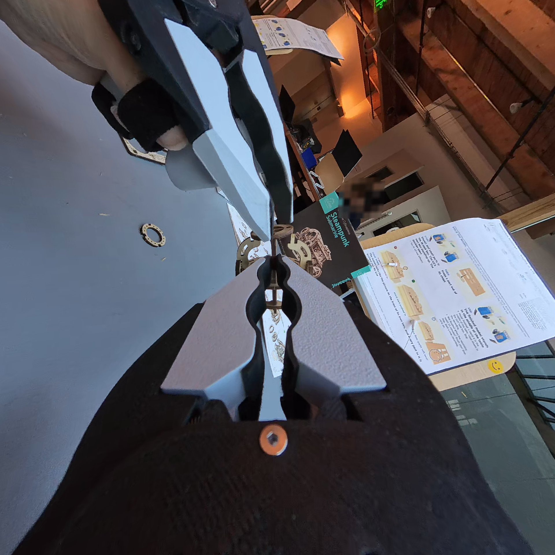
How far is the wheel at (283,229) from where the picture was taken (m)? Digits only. 0.15
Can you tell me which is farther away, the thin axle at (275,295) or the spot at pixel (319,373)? thin axle at (275,295)
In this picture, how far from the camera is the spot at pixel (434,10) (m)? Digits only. 3.58
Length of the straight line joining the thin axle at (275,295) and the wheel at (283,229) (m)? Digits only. 0.04
